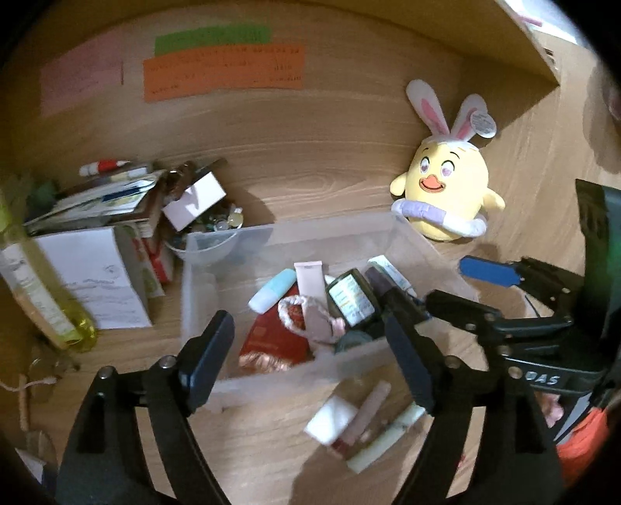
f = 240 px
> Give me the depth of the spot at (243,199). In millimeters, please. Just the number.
344
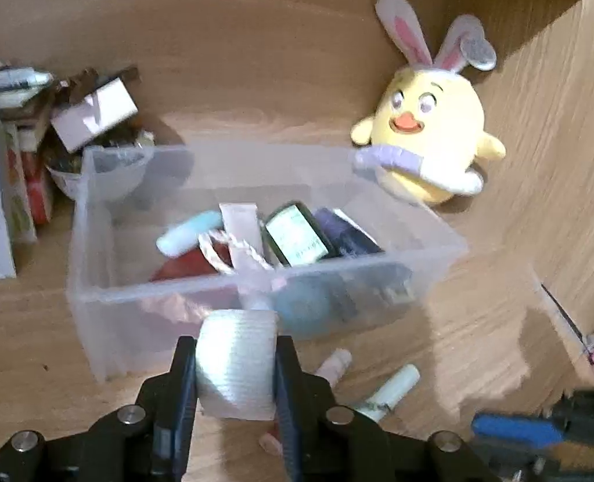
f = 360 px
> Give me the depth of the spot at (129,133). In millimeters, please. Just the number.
307
